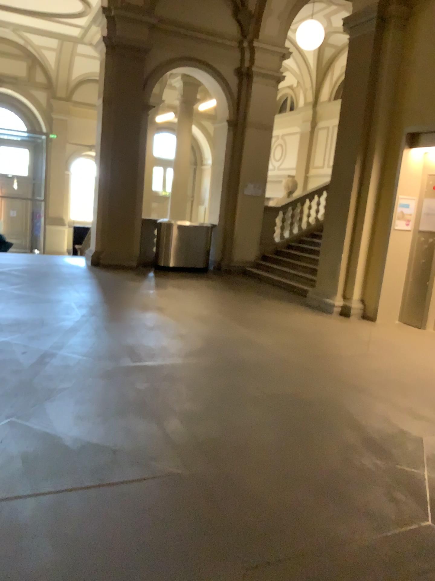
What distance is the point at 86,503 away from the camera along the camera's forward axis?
2.25 m

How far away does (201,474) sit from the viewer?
2.59 m

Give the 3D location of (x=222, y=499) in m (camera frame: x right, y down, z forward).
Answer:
(0.02, 1.03, 2.38)

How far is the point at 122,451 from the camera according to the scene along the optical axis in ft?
8.98

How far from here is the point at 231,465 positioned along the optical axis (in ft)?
8.87

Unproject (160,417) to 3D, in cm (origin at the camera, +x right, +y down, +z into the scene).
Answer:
(-38, 85, 321)

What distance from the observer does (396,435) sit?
129 inches

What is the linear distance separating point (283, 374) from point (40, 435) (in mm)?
2171

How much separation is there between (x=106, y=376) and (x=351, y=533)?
87.5 inches

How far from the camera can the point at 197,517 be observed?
2229 mm

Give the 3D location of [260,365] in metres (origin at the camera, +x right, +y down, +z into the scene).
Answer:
(0.39, 0.70, 4.47)

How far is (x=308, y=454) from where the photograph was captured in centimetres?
292

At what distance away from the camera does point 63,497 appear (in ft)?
7.50

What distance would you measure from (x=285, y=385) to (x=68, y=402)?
5.66 feet

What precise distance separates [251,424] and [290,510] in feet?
2.98

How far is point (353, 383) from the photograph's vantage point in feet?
13.9
